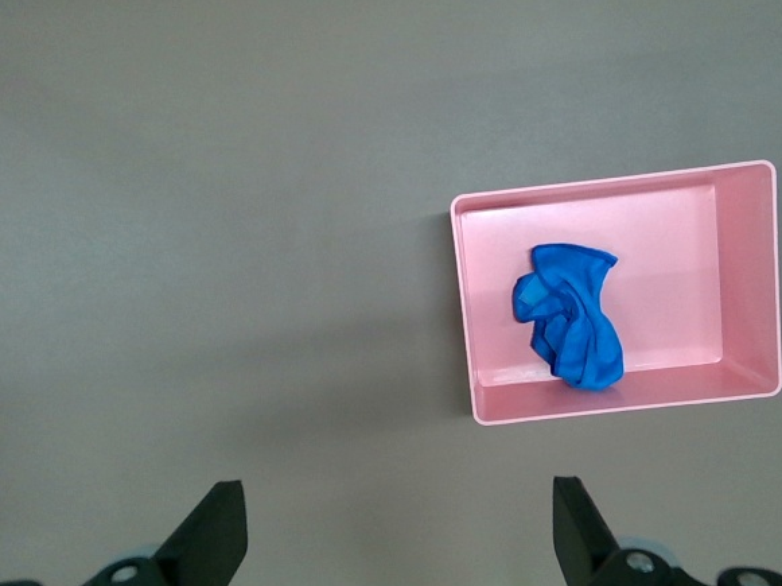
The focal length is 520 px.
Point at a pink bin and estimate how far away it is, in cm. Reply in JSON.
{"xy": [689, 297], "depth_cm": 62.0}
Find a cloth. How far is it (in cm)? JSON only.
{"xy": [557, 297], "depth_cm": 59.9}
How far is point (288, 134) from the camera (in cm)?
61.4
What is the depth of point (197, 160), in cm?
62.2
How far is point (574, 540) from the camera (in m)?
0.125
